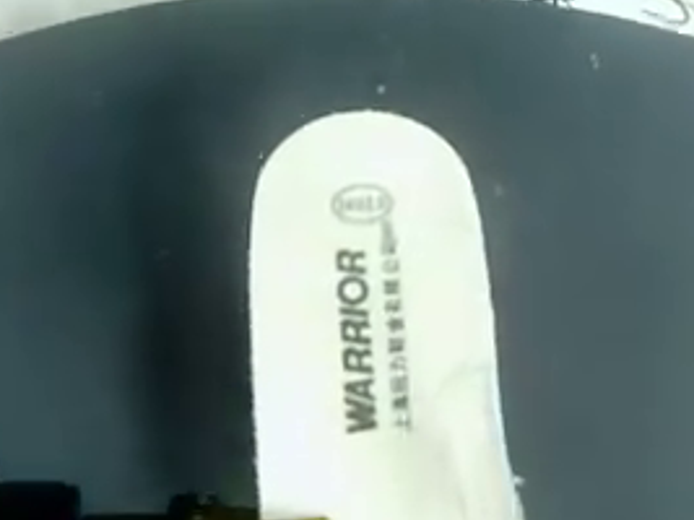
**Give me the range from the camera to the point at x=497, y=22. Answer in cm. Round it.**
29 centimeters

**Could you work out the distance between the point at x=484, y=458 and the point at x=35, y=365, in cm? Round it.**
32 centimeters

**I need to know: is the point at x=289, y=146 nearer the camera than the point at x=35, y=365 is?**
yes

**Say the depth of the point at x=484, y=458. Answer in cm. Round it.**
14 centimeters

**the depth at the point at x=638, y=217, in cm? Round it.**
29 centimeters

